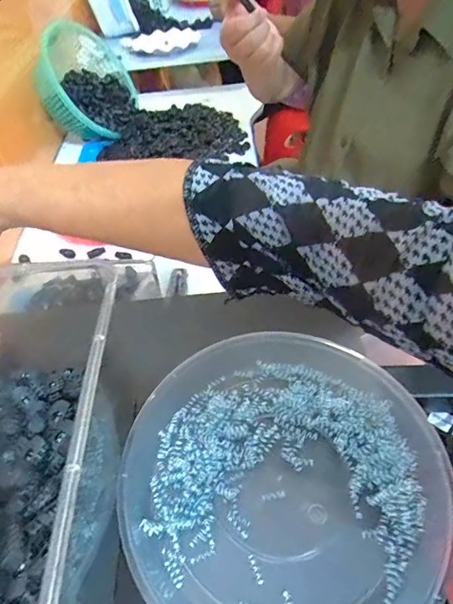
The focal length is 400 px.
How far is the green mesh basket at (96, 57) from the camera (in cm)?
86.9
